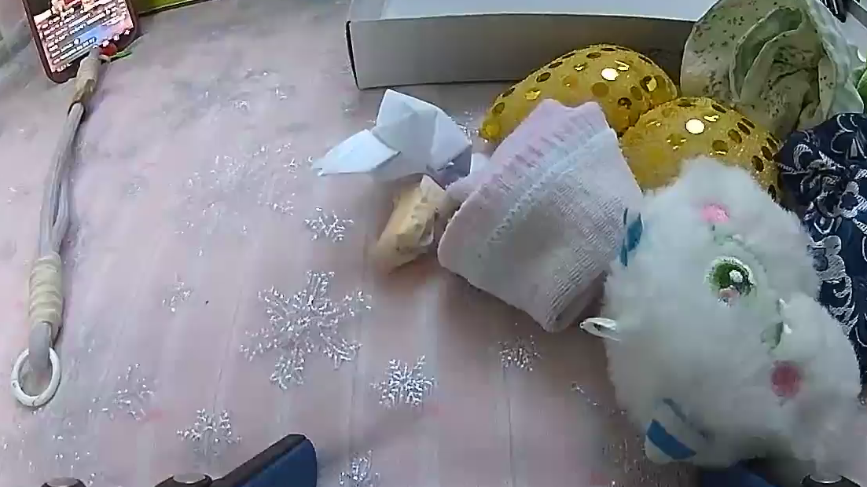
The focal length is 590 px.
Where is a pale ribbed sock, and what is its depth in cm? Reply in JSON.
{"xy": [546, 224], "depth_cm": 15.6}
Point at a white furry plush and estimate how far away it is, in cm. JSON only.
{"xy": [727, 310], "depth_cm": 12.2}
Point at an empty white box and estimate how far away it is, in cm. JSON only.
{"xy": [436, 43], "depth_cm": 23.6}
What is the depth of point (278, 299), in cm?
17.8
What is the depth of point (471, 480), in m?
0.14
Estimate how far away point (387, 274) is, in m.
0.18
